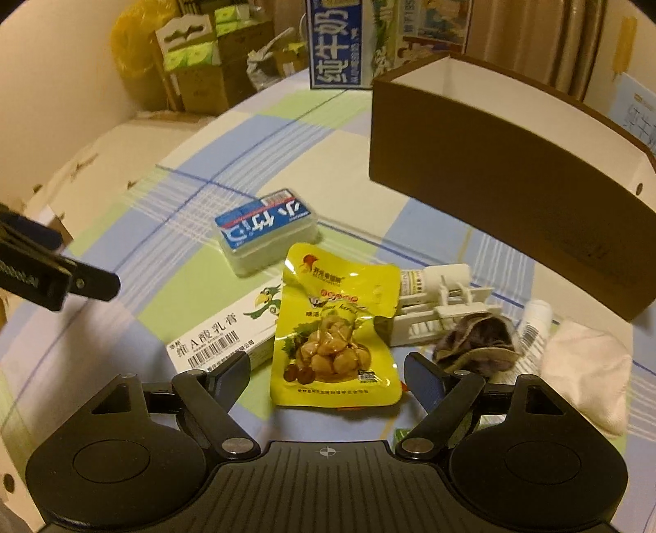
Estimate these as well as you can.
more remote of the yellow snack pouch at (336,328) and the brown box at (504,180): the brown box
est. distance the yellow snack pouch at (336,328) to the long white carton at (228,334): 7.2 cm
the long white carton at (228,334) z distance from camera: 19.4 cm
farthest of the spot at pixel (159,486) and the white clip at (443,311): the white clip at (443,311)
nearer the camera, the spot at pixel (475,71) or the spot at pixel (263,245): the spot at pixel (263,245)
the tube at (533,328) depth: 18.9 cm
